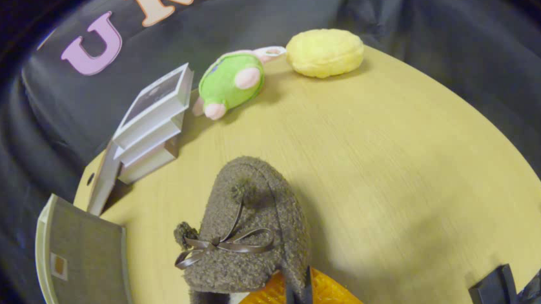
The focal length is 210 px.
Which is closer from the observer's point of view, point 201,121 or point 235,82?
point 235,82

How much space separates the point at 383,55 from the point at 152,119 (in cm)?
53.1

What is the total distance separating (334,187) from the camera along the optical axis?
245 millimetres

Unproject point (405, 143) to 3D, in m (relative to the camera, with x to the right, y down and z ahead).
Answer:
(0.185, -0.021, 0.255)

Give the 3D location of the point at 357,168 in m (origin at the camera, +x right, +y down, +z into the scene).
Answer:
(0.111, 0.021, 0.254)

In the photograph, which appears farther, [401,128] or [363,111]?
[363,111]

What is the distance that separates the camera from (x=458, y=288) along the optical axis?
0.104m

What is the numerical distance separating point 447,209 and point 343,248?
0.137m

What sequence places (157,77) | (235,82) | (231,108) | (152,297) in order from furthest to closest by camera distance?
(157,77) → (231,108) → (235,82) → (152,297)

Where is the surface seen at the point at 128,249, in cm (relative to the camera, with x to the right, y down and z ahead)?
(-27.6, 18.3, 28.7)

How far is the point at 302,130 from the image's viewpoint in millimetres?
333

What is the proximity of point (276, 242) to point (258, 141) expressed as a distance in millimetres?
241

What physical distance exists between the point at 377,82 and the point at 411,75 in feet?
0.293

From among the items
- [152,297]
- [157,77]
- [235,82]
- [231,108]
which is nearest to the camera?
[152,297]

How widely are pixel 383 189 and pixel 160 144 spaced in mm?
390

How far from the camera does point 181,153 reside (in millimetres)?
405

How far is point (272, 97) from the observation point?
1.377 ft

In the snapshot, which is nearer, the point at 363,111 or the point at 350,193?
the point at 350,193

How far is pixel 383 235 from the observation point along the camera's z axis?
7.22 inches

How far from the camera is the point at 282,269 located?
11.2 centimetres

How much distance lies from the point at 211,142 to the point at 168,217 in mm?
171

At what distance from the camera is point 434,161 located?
0.722 ft

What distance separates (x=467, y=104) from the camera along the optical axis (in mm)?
262
